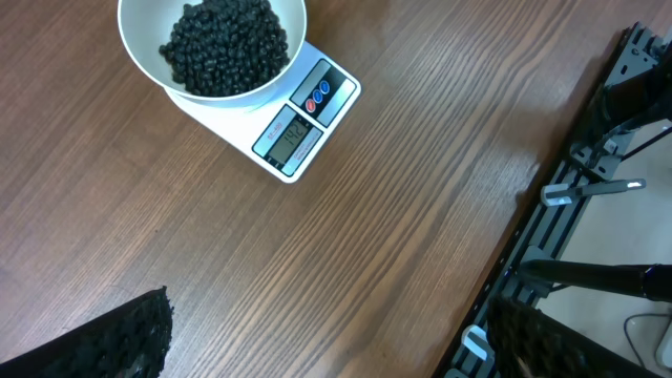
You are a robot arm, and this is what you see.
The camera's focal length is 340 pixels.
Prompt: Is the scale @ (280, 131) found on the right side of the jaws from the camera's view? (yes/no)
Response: No

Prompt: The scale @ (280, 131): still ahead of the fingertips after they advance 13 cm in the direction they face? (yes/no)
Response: Yes

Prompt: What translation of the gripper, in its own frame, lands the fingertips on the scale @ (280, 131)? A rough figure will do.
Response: 6 cm to the left; 4 cm down; 31 cm forward

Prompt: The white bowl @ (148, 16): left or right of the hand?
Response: Left

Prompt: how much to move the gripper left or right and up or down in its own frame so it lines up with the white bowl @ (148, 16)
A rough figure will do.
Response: 18 cm to the left; 8 cm up

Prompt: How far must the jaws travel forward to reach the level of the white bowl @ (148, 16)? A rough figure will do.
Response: 30 cm

